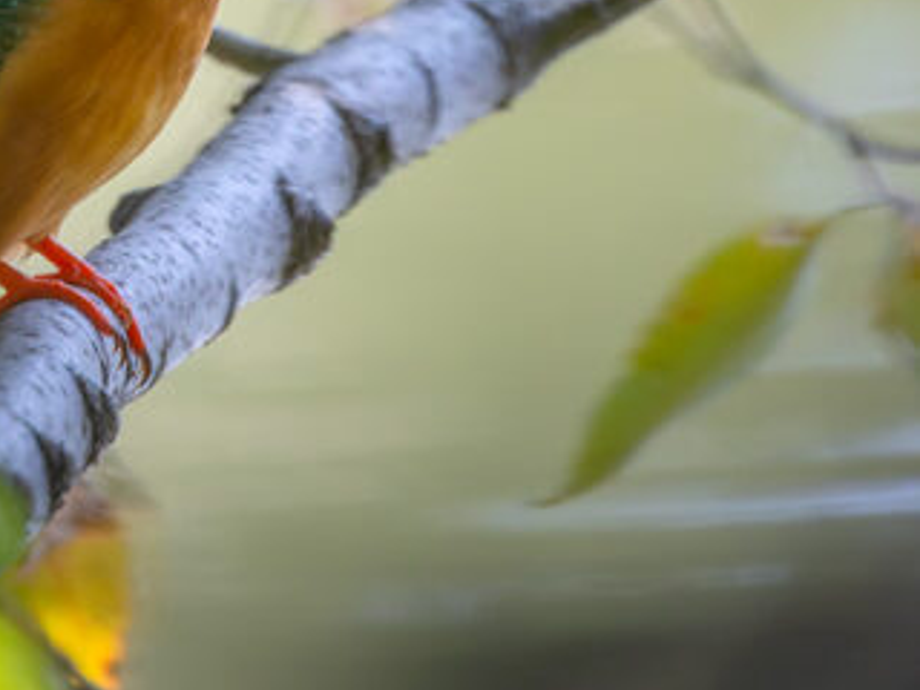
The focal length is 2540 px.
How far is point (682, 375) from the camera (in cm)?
37.8
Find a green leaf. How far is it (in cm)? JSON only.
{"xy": [694, 343], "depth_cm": 38.4}
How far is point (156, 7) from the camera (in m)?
0.402
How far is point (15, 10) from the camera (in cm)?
39.0
